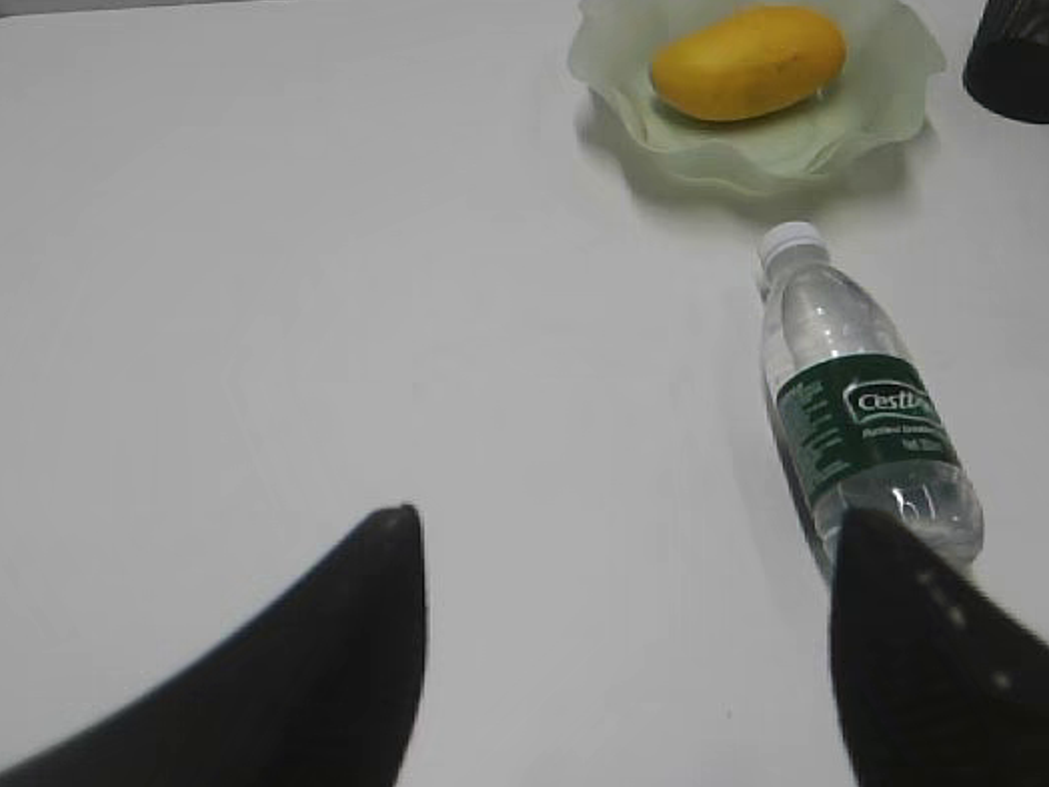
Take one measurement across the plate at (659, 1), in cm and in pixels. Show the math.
True span: about 19.4 cm
Edge pixels: (570, 46), (923, 98)
Span in the image = sqrt((923 - 570)^2 + (98 - 46)^2) = 357 px
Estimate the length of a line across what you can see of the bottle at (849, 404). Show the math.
True span: about 5.8 cm
Edge pixels: (783, 436), (917, 373)
Span in the image = sqrt((917 - 783)^2 + (436 - 373)^2) = 148 px
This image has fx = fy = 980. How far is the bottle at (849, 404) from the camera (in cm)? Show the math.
Distance = focal length * true span / span in the image = 980 * 5.8 / 148 = 38.4 cm
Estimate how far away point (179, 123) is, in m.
0.57
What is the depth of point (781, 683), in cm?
35.0
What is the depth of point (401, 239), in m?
0.51
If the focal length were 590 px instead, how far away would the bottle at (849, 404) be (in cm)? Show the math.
Distance = focal length * true span / span in the image = 590 * 5.8 / 148 = 23.1 cm
